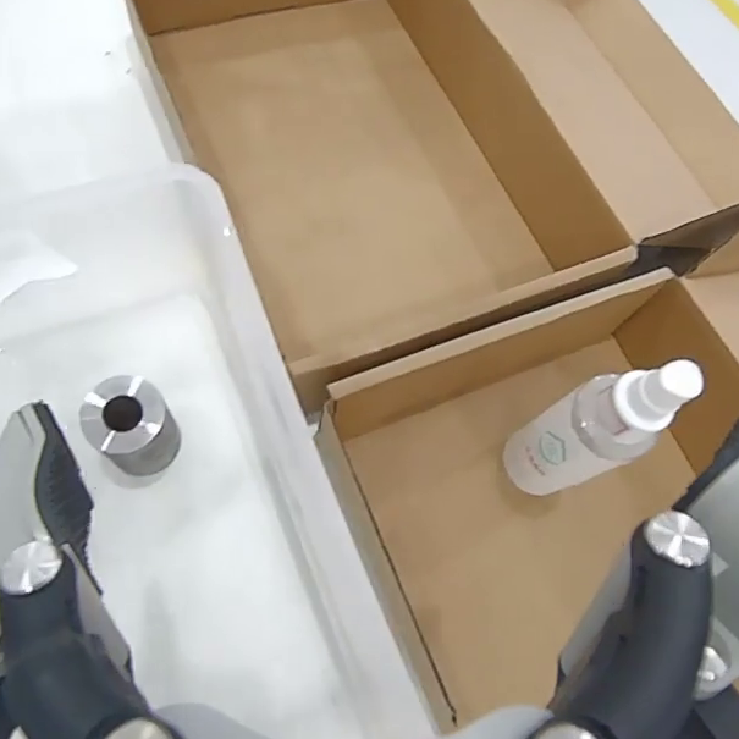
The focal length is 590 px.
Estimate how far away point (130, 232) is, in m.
0.29
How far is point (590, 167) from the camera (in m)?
0.35
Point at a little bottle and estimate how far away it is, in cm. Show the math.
Position in the image: (595, 428)
Edge pixels: (583, 384), (626, 463)
Apparent size = √((626 - 583)² + (463 - 384)²) = 90 px
Actual size ≈ 3.9 cm
Depth = focal length · actual size / apparent size = 590 · 3.9 / 90 = 25.6 cm
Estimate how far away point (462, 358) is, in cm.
29.5
